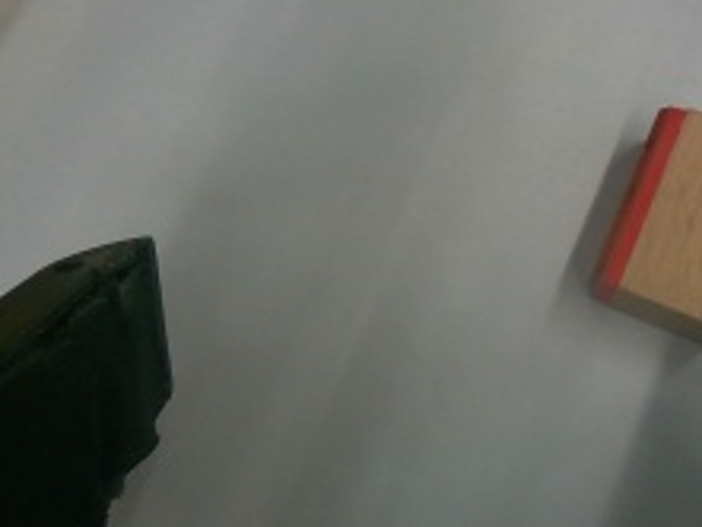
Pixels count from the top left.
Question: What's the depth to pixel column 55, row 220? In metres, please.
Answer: The depth is 0.151 m.

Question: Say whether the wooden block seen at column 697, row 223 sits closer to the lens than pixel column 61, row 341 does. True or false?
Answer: False.

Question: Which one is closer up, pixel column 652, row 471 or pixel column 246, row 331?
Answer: Pixel column 652, row 471.

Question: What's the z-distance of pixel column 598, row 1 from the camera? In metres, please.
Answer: Its depth is about 0.137 m.

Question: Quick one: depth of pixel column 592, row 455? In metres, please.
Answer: Estimated at 0.117 m.

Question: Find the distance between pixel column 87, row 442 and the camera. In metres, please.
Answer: 0.076 m or so.

